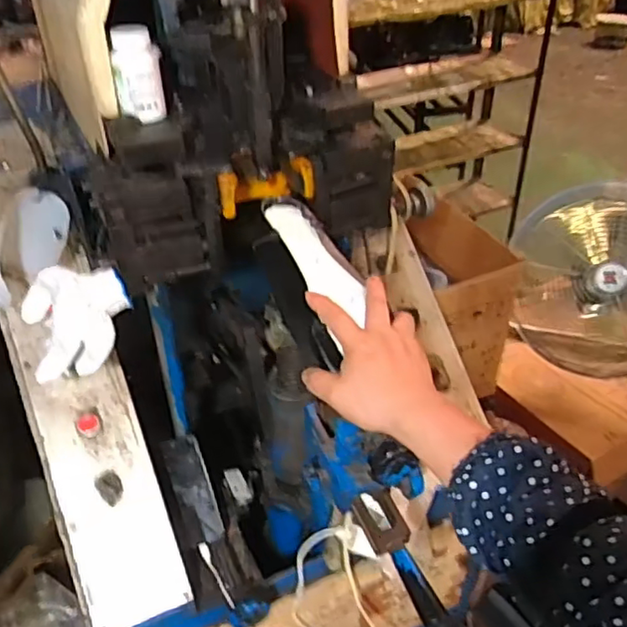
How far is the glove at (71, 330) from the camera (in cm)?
73.0
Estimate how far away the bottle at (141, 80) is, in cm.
67.1
